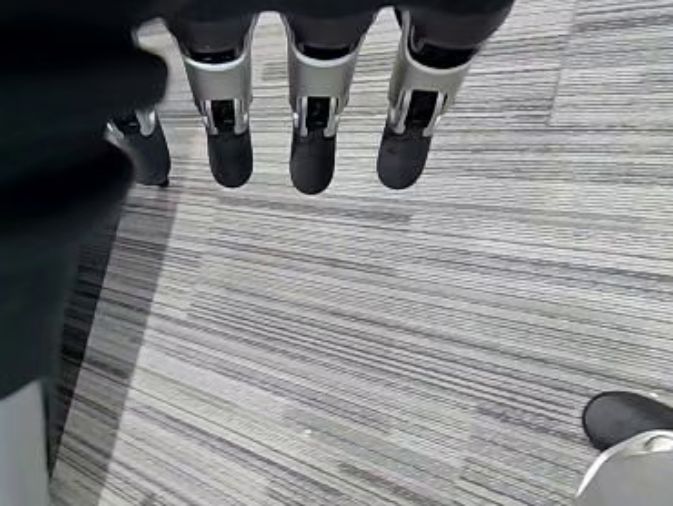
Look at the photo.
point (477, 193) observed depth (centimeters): 68
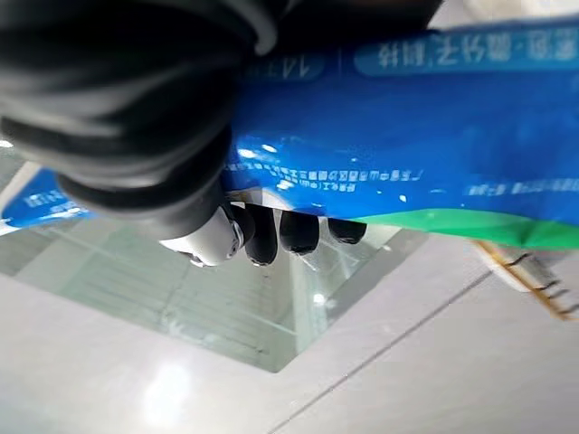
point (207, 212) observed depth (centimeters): 9
